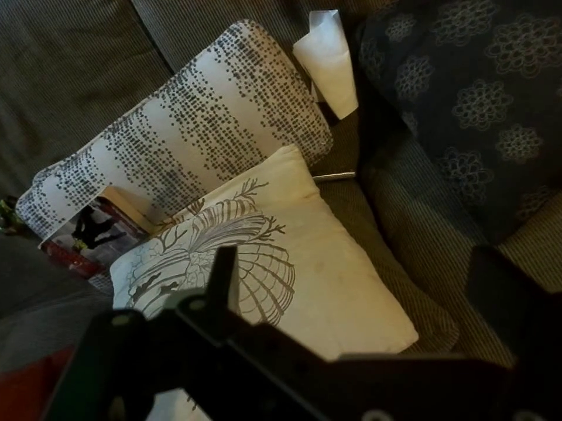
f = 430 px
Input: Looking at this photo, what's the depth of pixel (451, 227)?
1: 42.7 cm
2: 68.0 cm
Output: 2
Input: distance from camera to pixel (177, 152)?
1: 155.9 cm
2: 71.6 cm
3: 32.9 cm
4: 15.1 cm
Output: 2
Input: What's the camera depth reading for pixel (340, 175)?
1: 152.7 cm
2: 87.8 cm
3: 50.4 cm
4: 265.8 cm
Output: 2
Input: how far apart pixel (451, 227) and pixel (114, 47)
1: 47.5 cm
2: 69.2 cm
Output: 2
